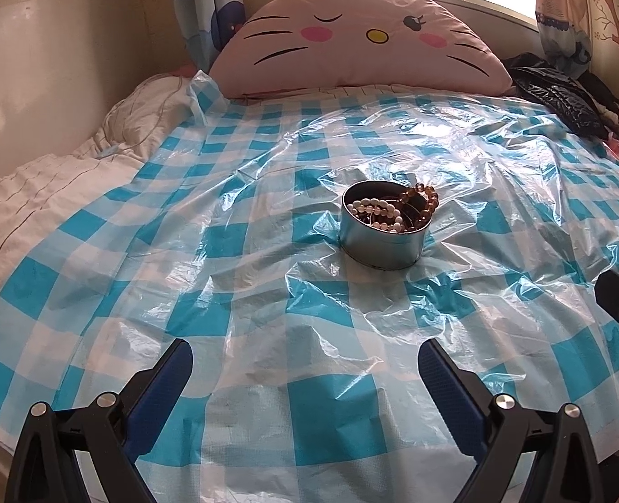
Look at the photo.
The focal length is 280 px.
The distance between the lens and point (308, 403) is 15.3 cm.
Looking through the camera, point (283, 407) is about 15.5 cm away.
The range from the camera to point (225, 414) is 15.1 cm.
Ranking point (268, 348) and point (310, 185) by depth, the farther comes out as point (310, 185).
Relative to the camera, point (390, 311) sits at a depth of 23.3 cm.
